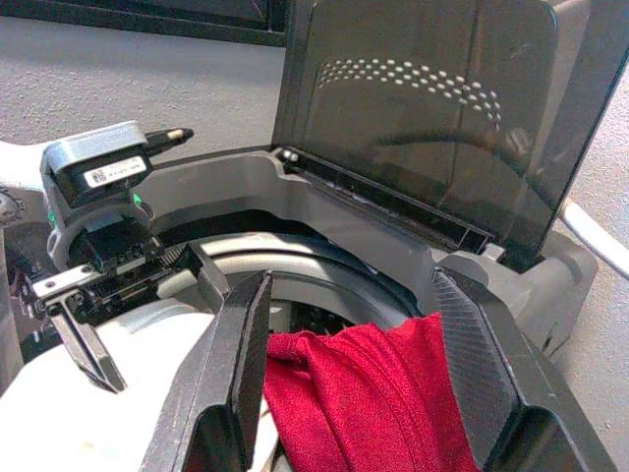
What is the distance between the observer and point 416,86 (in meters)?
0.434

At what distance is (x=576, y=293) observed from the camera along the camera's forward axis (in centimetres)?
37.4

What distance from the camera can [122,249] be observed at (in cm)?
24.4

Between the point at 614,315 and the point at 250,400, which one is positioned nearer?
the point at 250,400

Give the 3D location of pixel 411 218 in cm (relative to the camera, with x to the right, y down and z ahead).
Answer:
(11.0, -1.2, 44.2)

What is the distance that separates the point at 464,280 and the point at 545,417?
36 mm

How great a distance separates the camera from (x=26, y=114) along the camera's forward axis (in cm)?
54.8

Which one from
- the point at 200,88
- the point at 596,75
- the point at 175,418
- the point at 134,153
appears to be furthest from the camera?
the point at 200,88

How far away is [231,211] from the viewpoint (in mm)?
586

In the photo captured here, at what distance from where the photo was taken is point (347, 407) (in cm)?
18.8

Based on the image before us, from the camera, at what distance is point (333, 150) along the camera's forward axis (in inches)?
21.36

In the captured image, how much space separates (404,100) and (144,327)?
14.19 inches

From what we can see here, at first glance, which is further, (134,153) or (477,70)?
(477,70)

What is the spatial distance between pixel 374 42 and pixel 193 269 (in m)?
0.351

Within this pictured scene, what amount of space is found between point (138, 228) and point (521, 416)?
24.8 cm

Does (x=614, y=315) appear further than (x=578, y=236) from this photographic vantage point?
Yes

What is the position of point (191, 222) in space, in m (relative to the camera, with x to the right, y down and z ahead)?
(-0.171, -0.009, 0.556)

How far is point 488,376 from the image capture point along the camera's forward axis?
75 mm

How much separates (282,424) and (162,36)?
0.609 m

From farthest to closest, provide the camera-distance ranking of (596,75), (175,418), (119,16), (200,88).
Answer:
(200,88) > (119,16) > (596,75) > (175,418)

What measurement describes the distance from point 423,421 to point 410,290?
262mm

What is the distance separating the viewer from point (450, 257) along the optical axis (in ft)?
1.246

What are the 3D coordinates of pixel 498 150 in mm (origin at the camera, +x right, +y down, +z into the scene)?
(177, -74, 374)
